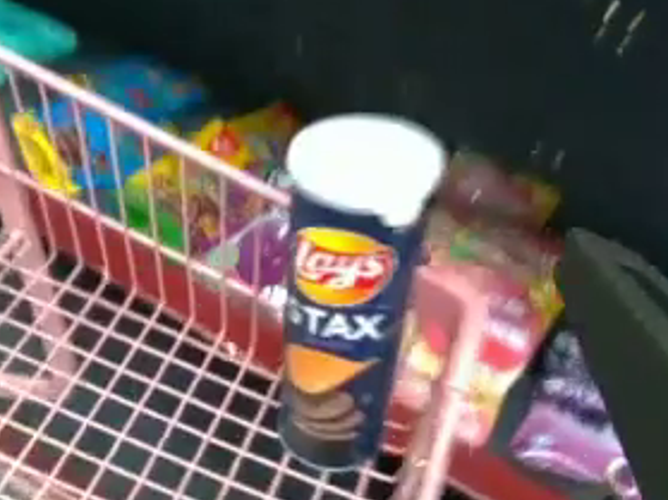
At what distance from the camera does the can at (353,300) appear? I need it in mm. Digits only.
380
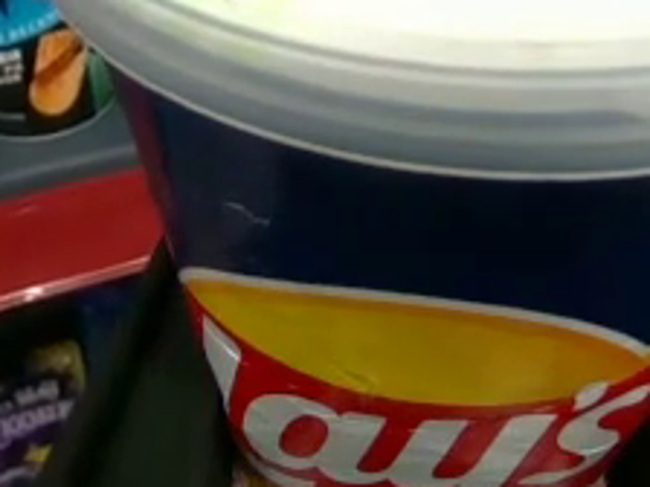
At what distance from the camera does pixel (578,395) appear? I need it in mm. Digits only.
75
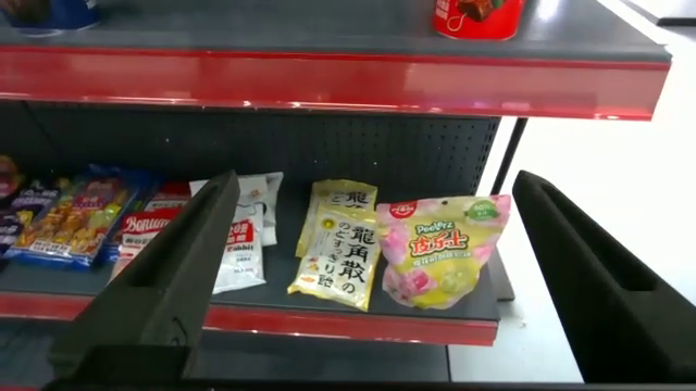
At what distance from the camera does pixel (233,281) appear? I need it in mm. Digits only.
592
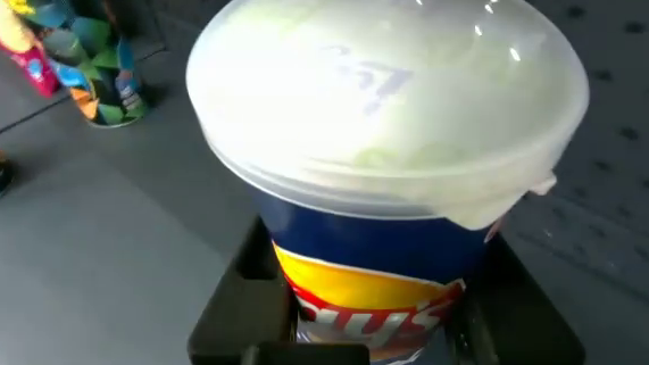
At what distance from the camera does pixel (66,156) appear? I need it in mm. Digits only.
346
